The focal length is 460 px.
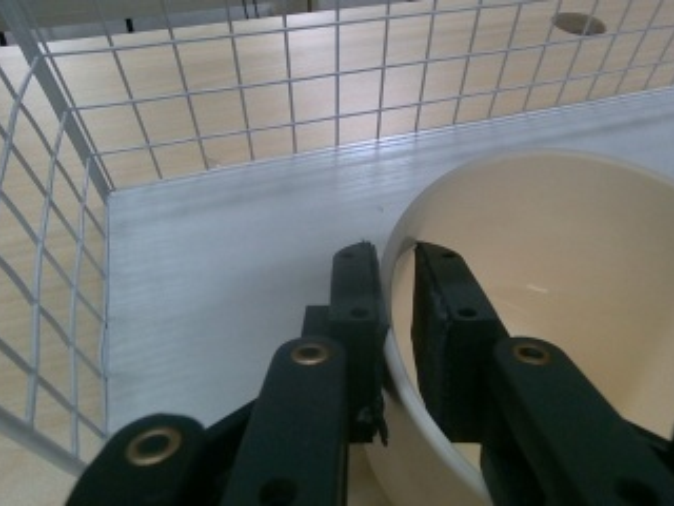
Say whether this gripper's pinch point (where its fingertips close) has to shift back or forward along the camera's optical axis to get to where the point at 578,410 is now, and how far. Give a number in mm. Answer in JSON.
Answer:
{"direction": "back", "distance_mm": 56}

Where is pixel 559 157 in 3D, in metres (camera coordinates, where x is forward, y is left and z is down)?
(0.141, -0.070, -0.030)

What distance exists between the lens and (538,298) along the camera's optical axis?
0.176 meters

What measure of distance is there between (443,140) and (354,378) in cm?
22.3

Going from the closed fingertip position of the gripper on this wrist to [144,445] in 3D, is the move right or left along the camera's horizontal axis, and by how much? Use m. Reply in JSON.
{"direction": "left", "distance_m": 0.037}

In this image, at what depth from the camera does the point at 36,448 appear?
120mm

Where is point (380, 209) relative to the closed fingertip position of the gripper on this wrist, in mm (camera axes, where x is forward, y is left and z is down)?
(123, -10, -30)

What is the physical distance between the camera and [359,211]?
0.235m

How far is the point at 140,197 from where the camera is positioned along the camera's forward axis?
241 millimetres

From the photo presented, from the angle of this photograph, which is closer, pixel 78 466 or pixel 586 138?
pixel 78 466

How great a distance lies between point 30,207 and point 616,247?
11.30 inches

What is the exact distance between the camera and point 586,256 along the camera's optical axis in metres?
0.163

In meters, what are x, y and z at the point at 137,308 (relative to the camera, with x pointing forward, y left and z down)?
(0.197, 0.085, 0.024)

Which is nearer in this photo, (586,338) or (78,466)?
(78,466)

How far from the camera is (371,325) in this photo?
0.259 ft

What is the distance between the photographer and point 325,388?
0.209 feet

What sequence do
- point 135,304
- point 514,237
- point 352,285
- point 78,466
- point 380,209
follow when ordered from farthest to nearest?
point 380,209 > point 135,304 > point 514,237 > point 78,466 > point 352,285

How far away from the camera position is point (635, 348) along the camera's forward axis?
15.7 centimetres

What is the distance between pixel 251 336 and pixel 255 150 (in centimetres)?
13.7

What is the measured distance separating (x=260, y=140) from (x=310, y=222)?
0.090 m

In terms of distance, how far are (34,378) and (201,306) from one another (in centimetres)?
7.8

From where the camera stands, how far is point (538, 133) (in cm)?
27.9

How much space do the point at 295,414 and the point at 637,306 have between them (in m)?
0.148

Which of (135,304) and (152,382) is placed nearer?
(152,382)

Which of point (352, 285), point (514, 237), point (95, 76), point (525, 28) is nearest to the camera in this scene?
point (352, 285)

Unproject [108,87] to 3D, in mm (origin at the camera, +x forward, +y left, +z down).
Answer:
(337, 166, -121)

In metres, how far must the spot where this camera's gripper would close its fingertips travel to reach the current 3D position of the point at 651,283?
0.101
